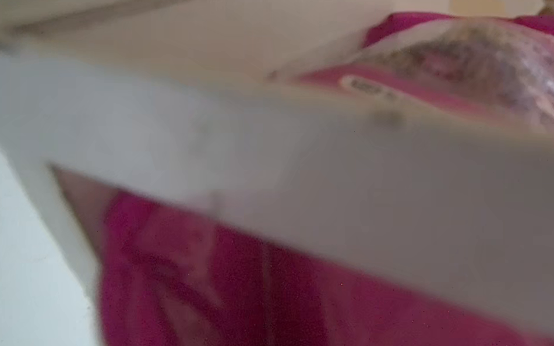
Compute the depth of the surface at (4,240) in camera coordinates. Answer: 8.6 inches
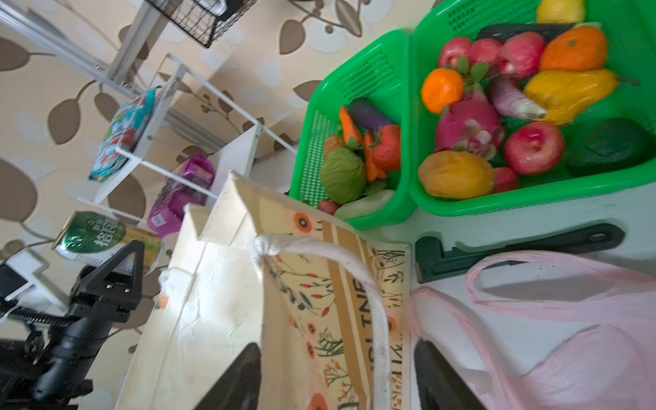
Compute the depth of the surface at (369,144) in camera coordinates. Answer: 20.4 inches
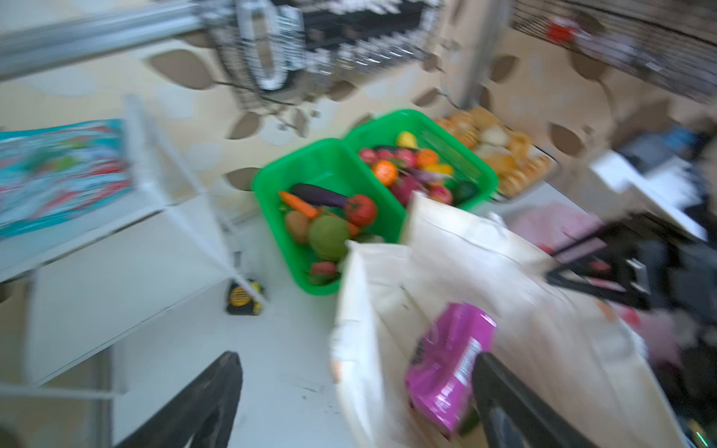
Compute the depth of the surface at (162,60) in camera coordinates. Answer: 16.2 inches
